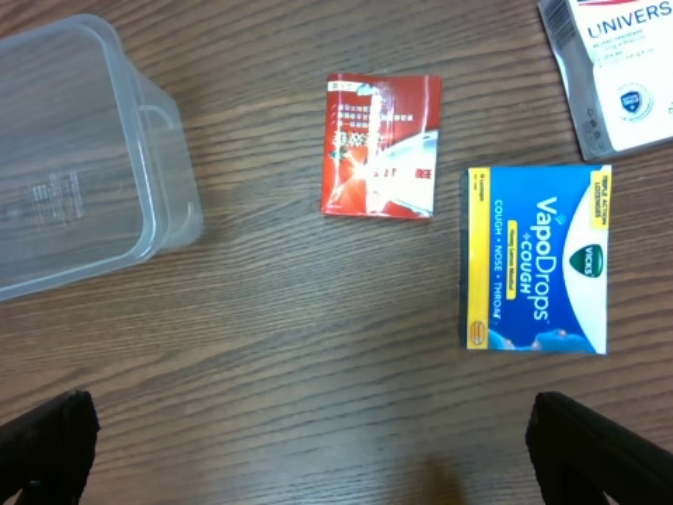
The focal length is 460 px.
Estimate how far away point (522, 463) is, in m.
0.305
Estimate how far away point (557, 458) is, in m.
0.084
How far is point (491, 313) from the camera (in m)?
0.278
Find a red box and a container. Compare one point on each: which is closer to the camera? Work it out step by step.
Red box: pixel (383, 110), depth ≈ 27.9 cm
Container: pixel (24, 153), depth ≈ 35.2 cm
Comparison: 27.9 < 35.2
Closer: red box
